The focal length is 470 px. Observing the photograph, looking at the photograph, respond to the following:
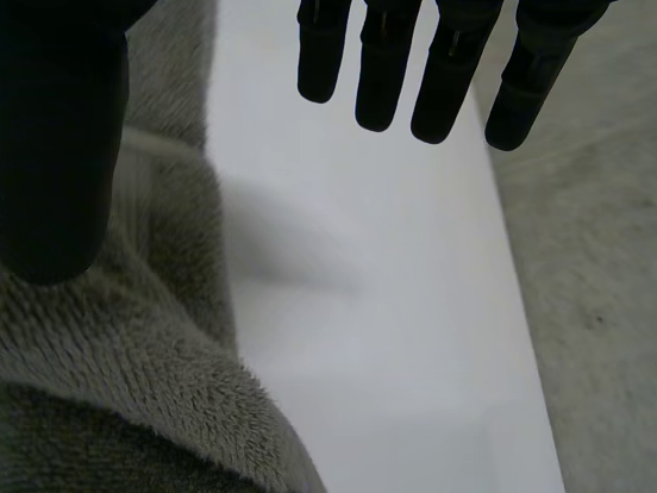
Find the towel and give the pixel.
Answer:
[74, 395]

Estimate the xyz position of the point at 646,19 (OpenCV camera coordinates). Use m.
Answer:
(0.365, -0.260, 0.552)

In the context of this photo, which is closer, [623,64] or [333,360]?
[333,360]

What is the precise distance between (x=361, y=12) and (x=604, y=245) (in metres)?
0.372

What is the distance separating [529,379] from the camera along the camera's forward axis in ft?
1.758

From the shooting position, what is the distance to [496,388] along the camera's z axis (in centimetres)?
45.8

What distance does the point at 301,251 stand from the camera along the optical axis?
0.294m

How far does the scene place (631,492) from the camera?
494mm

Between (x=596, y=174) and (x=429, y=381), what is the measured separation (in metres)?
0.361

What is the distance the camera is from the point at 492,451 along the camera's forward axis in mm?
414

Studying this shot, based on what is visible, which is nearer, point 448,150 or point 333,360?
point 333,360

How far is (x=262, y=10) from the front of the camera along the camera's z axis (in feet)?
1.102

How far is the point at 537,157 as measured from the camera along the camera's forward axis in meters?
0.610

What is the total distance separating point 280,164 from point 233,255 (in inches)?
3.10

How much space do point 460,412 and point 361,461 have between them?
5.50 inches

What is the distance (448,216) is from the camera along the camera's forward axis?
482 mm

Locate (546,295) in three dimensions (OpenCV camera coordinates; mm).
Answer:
(264, 60, 577)

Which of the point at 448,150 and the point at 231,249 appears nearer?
the point at 231,249
